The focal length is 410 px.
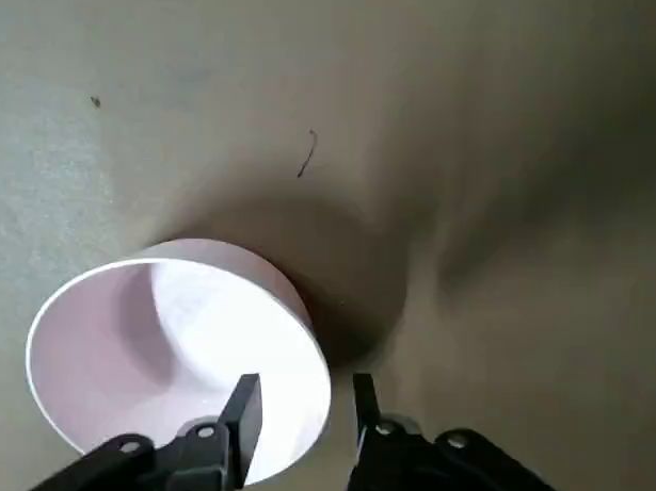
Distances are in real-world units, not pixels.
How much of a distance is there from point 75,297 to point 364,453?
134 millimetres

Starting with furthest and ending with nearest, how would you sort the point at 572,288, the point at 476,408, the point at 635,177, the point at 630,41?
the point at 476,408 → the point at 572,288 → the point at 635,177 → the point at 630,41

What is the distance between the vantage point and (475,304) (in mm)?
193

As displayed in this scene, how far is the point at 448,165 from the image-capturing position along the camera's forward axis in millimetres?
167

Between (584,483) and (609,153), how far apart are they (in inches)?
7.87

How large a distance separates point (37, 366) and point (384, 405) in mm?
161

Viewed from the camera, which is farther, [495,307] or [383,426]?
[495,307]

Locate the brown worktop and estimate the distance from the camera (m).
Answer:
[501, 151], 0.164 m

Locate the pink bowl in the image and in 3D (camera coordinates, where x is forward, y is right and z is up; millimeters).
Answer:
[171, 358], at (211, -80, -58)

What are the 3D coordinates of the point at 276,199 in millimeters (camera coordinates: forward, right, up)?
(174, -21, 19)

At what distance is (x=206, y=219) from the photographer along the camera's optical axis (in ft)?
0.587

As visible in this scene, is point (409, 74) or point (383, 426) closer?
point (383, 426)

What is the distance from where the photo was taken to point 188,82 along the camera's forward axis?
156mm

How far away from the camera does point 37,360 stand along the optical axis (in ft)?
0.541

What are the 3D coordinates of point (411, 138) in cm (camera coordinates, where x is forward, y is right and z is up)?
(16.3, 3.3, 4.2)

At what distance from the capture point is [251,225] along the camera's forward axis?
0.179 meters

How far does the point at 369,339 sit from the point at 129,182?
0.130 metres

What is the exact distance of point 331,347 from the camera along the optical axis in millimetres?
205

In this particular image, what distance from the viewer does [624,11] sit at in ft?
0.469
